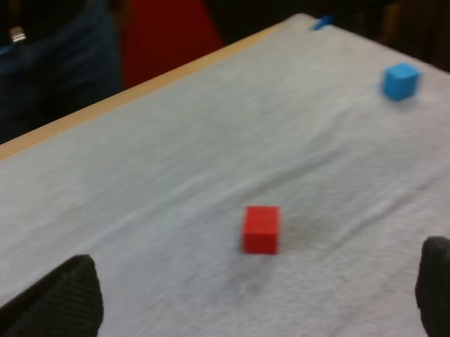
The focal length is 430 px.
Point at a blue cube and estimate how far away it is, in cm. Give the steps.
Position in the image: (401, 80)
Edge pixels: (401, 63), (401, 100)
Apparent size = 100 - 63 = 37 px
True size ~ 5.8 cm
Depth = focal length * true size / apparent size = 430 * 5.8 / 37 = 67.4 cm
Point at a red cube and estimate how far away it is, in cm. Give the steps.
Position in the image: (260, 229)
Edge pixels: (260, 206), (260, 253)
Apparent size = 253 - 206 = 47 px
True size ~ 5.4 cm
Depth = focal length * true size / apparent size = 430 * 5.4 / 47 = 49.4 cm
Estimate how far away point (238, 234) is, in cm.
51.1
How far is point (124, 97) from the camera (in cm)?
75.6
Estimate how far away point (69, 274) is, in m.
0.08
